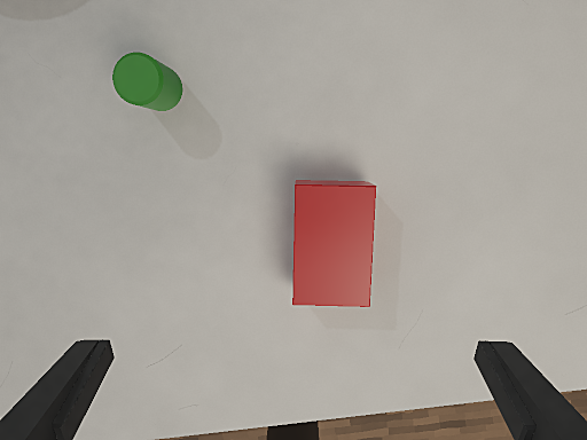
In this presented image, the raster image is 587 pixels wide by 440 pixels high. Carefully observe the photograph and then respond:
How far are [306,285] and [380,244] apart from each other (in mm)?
50

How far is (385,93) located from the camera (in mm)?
211

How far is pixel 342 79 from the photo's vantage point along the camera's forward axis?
21.1 cm

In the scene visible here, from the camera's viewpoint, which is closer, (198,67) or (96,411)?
(198,67)

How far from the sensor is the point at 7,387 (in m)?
0.243

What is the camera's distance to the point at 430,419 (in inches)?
41.34

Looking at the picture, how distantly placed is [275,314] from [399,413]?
3.153 ft

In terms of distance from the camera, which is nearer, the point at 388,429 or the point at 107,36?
the point at 107,36

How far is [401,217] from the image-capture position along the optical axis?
0.222 meters

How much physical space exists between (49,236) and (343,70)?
177mm

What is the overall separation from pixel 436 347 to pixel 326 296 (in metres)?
0.079

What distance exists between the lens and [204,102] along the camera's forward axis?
0.701 ft

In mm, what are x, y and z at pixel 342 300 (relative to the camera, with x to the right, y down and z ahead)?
(23, 38, 201)

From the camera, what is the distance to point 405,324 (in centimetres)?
23.2

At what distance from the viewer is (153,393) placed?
24.2 cm

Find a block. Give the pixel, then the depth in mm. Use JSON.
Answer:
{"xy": [333, 243], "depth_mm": 197}

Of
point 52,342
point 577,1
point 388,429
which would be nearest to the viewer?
point 577,1

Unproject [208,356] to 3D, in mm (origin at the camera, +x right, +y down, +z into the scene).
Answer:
(-48, 77, 237)

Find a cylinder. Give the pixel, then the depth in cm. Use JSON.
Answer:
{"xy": [147, 83], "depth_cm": 18.1}
